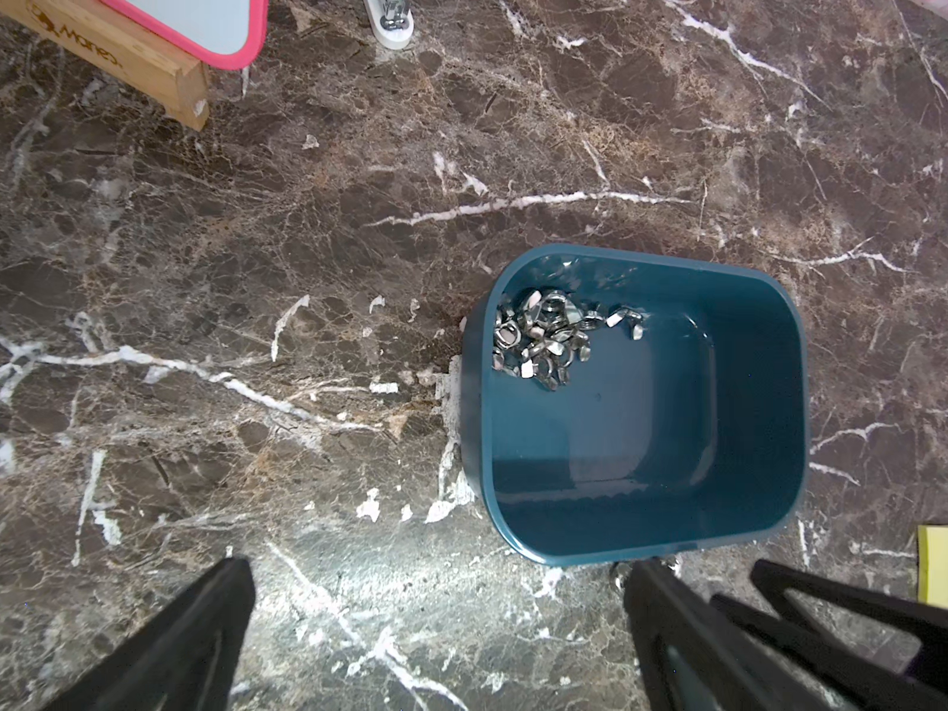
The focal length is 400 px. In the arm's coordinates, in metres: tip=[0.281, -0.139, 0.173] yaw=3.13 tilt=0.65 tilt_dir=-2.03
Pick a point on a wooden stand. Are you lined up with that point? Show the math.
Wooden stand: pixel (81, 25)
Where the gripper would land, going straight down: (356, 470)
Error right in the image ≈ -0.125 m
Error up in the image ≈ 0.187 m
Image right, in the arm's axes = (cos(yaw), sin(yaw)) = (cos(3.13), sin(3.13)) = (-1.000, 0.012)
Image up, in the arm's axes = (-sin(yaw), cos(yaw)) = (-0.012, -1.000)
Move = error right × image right + error up × image up = -0.125 × (-1.000, 0.012) + 0.187 × (-0.012, -1.000) = (0.123, -0.189) m
Target = tip + move = (0.281, -0.139) + (0.123, -0.189) = (0.404, -0.328) m
Distance to move = √(0.123² + (-0.189)²) = 0.225 m
Lined up (within 0.02 m)? 0.225 ≥ 0.02, so no
